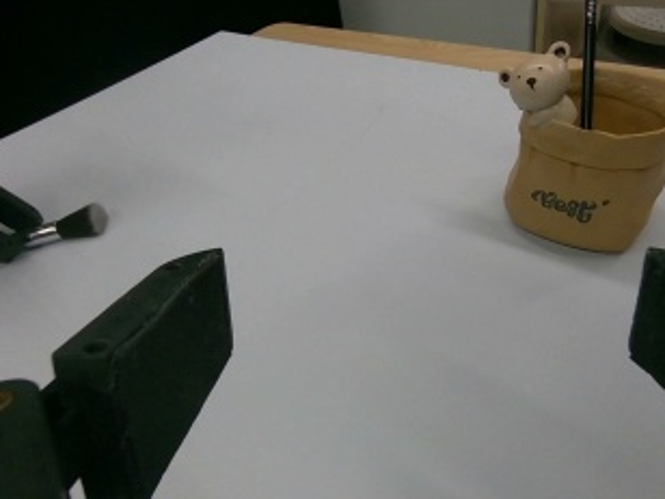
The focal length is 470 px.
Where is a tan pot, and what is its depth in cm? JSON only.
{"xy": [588, 178], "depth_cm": 22.8}
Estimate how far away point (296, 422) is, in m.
0.214
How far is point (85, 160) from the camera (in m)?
0.433
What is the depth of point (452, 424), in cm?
20.3
